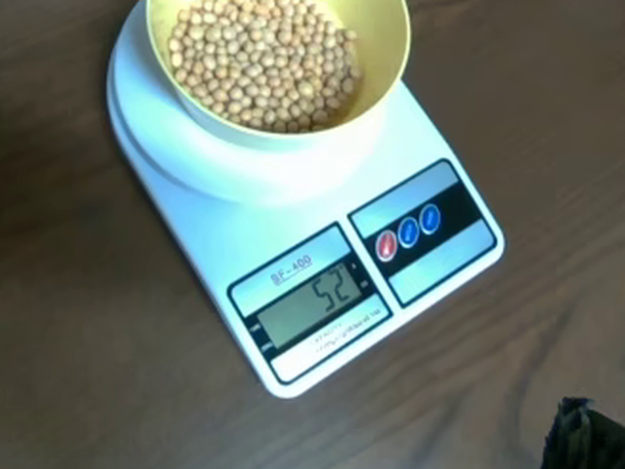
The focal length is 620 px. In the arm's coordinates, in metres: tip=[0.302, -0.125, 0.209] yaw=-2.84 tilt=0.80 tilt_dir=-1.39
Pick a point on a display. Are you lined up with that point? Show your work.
Display: pixel (317, 300)
Where the gripper would land if it went straight down: (199, 438)
Offset right in the picture ≈ 0.055 m
Offset up in the picture ≈ 0.066 m
Picture right, in the arm's axes = (cos(yaw), sin(yaw)) = (cos(-2.84), sin(-2.84)) = (-0.955, -0.297)
Picture up, in the arm's axes = (-sin(yaw), cos(yaw)) = (0.297, -0.955)
Move = offset right × picture right + offset up × picture up = 0.055 × (-0.955, -0.297) + 0.066 × (0.297, -0.955) = (-0.033, -0.079) m
Target = tip + move = (0.302, -0.125) + (-0.033, -0.079) = (0.269, -0.204) m
Length of the move = √((-0.033)² + (-0.079)²) = 0.086 m
Lined up (within 0.02 m)? 0.086 ≥ 0.02, so no
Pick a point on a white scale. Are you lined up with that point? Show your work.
White scale: pixel (334, 239)
Where the gripper would land if it went straight down: (199, 438)
Offset right in the picture ≈ 0.063 m
Offset up in the picture ≈ 0.096 m
Picture right, in the arm's axes = (cos(yaw), sin(yaw)) = (cos(-2.84), sin(-2.84)) = (-0.955, -0.297)
Picture up, in the arm's axes = (-sin(yaw), cos(yaw)) = (0.297, -0.955)
Move = offset right × picture right + offset up × picture up = 0.063 × (-0.955, -0.297) + 0.096 × (0.297, -0.955) = (-0.032, -0.110) m
Target = tip + move = (0.302, -0.125) + (-0.032, -0.110) = (0.270, -0.235) m
Length of the move = √((-0.032)² + (-0.110)²) = 0.115 m
Lined up (within 0.02 m)? 0.115 ≥ 0.02, so no
